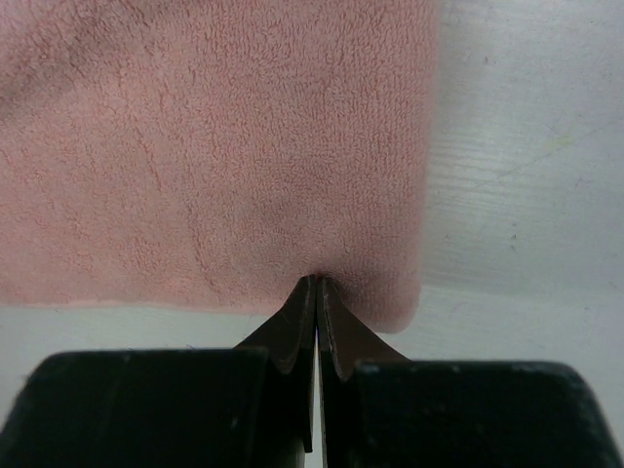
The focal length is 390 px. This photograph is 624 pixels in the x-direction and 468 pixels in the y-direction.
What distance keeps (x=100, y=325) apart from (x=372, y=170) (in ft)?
0.588

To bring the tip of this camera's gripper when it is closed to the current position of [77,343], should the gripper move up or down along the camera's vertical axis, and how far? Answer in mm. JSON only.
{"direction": "down", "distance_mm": 43}

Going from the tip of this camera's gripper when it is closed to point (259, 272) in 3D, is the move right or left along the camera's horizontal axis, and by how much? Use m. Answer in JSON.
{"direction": "left", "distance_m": 0.023}

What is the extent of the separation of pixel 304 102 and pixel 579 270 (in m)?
0.128

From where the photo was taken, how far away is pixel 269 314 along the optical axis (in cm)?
16.7

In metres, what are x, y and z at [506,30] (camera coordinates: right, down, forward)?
(0.058, -0.066, 0.119)

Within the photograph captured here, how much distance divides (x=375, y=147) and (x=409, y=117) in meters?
0.014

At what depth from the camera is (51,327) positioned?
22.1 cm

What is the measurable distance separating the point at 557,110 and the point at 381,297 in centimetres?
8.9

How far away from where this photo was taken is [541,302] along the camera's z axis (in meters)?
0.164

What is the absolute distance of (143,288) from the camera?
0.567 feet

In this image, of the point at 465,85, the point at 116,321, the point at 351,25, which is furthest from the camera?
the point at 116,321

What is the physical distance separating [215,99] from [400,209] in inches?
2.80

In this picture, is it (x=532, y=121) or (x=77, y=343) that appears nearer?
(x=532, y=121)

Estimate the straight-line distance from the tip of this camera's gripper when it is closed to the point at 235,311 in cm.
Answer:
4.5

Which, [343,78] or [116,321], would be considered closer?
[343,78]

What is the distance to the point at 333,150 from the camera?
0.127m

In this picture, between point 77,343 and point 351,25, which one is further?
point 77,343

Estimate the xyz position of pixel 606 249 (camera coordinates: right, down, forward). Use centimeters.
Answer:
(11.2, 0.4, 14.8)

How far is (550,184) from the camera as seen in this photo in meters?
0.140

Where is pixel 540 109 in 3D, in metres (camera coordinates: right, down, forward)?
(0.074, -0.044, 0.128)

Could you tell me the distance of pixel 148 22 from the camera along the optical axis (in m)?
0.113

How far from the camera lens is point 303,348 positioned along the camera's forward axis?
0.084m

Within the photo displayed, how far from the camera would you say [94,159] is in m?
0.139

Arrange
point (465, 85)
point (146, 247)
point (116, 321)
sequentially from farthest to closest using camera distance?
1. point (116, 321)
2. point (146, 247)
3. point (465, 85)

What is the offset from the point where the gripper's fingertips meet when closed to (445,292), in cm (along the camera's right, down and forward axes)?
(5.7, 0.5, 1.9)

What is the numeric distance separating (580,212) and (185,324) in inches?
7.39
